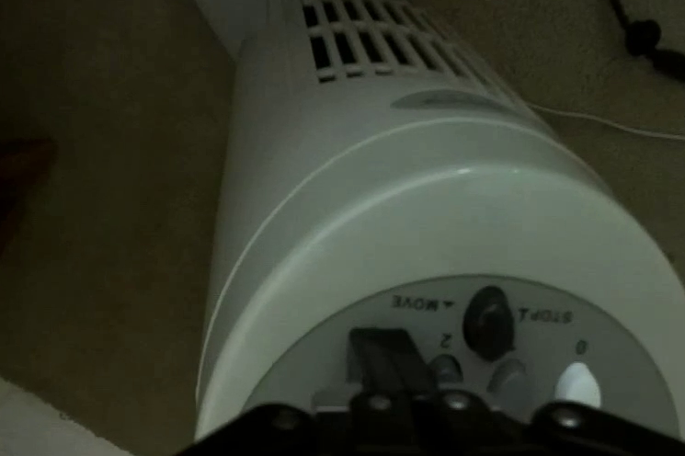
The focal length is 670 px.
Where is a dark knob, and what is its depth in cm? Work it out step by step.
Location: (488, 324)
Edges: (462, 324), (514, 324)
Size in pixels = 514 - 462 = 52 px
Actual size ≈ 1.3 cm
Distance from the camera = focal length · actual size / size in pixels = 670 · 1.3 / 52 = 16.8 cm
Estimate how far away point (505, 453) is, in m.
0.103
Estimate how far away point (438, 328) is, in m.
0.177
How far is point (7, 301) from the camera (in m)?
1.023
